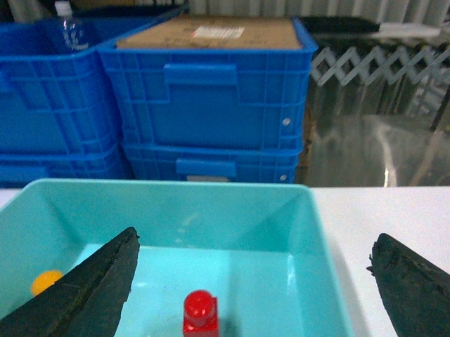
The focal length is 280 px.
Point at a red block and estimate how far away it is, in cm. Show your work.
Location: (200, 313)
Opposite edges: (183, 313), (217, 313)
Span in pixels = 217 - 183 = 34 px
Actual span ≈ 3.1 cm
Depth = focal length · actual span / span in pixels = 280 · 3.1 / 34 = 25.5 cm
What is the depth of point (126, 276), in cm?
8.9
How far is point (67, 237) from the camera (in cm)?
35.9
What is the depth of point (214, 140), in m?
0.474
